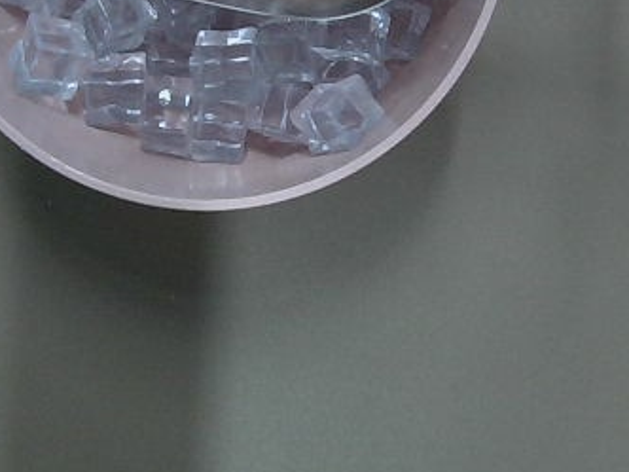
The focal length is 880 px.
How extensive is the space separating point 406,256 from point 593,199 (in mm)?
85

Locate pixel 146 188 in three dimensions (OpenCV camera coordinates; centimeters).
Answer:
(-5.6, -1.6, 29.4)

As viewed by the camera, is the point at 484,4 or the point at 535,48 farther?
the point at 535,48

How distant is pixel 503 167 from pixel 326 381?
0.120m

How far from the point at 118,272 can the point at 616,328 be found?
217 mm

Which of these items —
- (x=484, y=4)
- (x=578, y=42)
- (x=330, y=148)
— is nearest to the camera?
(x=484, y=4)

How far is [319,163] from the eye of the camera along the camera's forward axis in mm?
311

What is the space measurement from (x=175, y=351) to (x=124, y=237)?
54mm

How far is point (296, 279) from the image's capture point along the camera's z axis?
383 millimetres

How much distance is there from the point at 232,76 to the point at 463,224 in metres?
0.124

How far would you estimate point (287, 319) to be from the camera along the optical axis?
1.262ft

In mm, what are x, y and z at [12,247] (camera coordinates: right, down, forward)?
(-131, 5, 382)

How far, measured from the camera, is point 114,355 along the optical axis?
0.386 metres

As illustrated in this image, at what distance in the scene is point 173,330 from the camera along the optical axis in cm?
38.5

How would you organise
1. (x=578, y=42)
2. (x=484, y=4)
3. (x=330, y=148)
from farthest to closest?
(x=578, y=42) → (x=330, y=148) → (x=484, y=4)

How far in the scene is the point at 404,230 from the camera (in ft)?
1.252

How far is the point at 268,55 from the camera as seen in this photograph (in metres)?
0.320

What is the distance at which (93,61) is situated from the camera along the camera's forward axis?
1.044 feet

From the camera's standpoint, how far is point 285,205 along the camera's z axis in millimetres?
381

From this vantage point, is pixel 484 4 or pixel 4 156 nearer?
pixel 484 4

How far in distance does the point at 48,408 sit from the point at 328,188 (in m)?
0.154

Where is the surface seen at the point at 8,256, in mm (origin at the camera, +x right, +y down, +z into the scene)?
(-133, 9, 382)

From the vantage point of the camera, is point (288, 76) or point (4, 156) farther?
point (4, 156)
